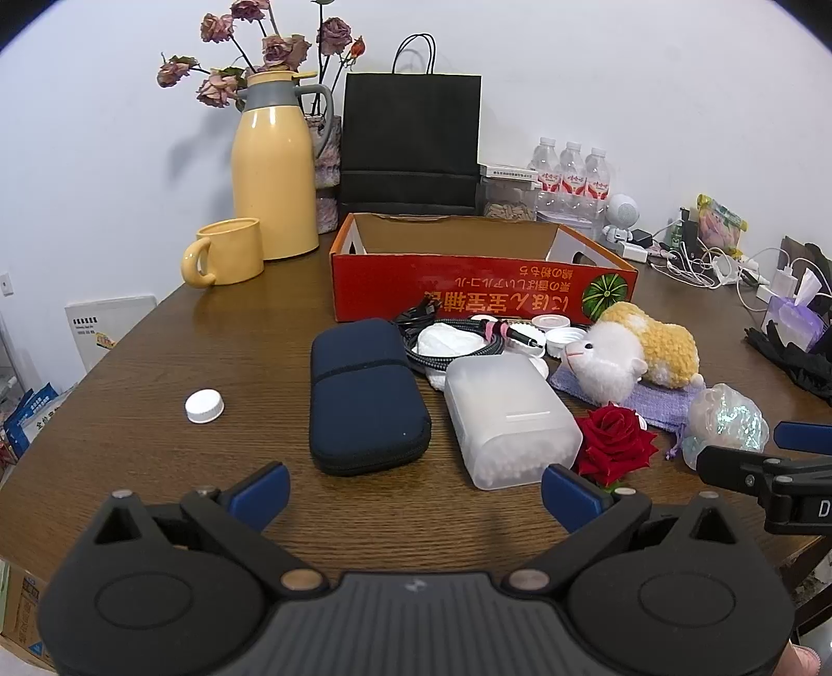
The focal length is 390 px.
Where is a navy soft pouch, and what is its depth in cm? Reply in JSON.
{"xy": [368, 414], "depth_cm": 22.7}
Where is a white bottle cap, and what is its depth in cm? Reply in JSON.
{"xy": [203, 407], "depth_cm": 25.1}
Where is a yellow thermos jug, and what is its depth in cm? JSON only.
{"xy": [273, 163], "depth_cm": 48.7}
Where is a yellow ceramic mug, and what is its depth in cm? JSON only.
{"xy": [226, 249], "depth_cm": 45.6}
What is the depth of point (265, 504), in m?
0.120
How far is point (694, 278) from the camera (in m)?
0.632
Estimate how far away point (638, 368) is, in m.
0.250
